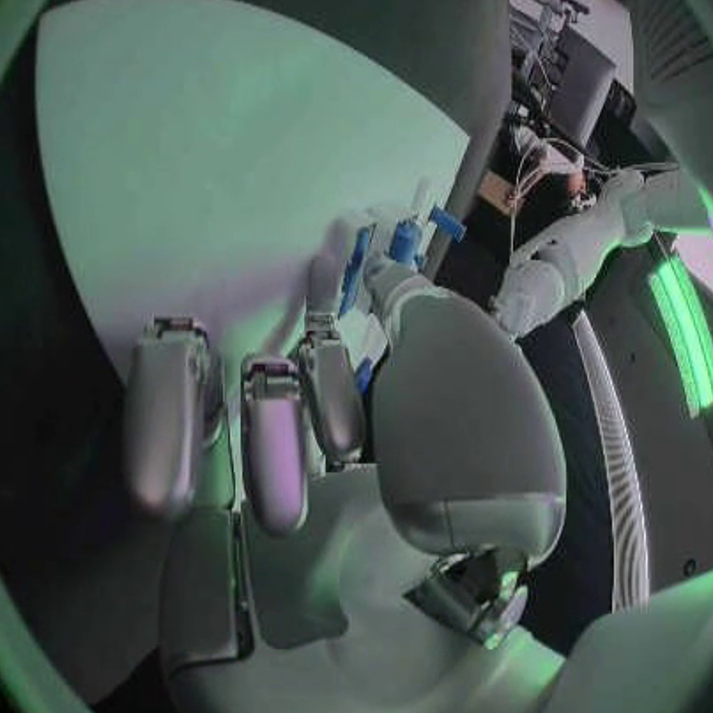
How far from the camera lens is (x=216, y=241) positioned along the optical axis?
6.6 centimetres

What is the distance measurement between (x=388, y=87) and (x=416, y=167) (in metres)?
0.081

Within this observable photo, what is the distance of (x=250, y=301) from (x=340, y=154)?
66mm

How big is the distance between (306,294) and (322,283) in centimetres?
1.1

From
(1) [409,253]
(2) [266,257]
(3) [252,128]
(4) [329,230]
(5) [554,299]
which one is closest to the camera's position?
(3) [252,128]

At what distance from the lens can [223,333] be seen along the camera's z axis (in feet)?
0.293

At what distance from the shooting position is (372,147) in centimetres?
10.6

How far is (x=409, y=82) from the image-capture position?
97 millimetres

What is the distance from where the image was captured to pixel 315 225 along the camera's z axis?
0.343ft

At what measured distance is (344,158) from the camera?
0.095 metres

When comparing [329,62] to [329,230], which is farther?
[329,230]

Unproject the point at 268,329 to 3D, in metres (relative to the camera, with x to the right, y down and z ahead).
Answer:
(-0.045, -0.010, 0.115)

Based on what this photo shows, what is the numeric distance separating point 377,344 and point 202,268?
33.8 centimetres

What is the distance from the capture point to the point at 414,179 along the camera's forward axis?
0.560 ft

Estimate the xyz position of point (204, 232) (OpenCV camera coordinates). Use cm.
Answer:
(-4.7, -3.0, 6.1)

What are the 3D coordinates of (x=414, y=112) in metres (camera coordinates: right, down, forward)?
(0.037, -0.126, 0.118)

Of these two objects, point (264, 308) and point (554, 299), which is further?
point (554, 299)

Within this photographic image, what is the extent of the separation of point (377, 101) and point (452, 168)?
0.216m

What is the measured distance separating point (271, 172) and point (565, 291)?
43.1 centimetres

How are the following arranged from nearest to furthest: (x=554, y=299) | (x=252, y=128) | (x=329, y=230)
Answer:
(x=252, y=128)
(x=329, y=230)
(x=554, y=299)

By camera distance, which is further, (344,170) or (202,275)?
(344,170)

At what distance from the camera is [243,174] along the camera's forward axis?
0.200 ft

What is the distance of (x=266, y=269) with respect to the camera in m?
0.093
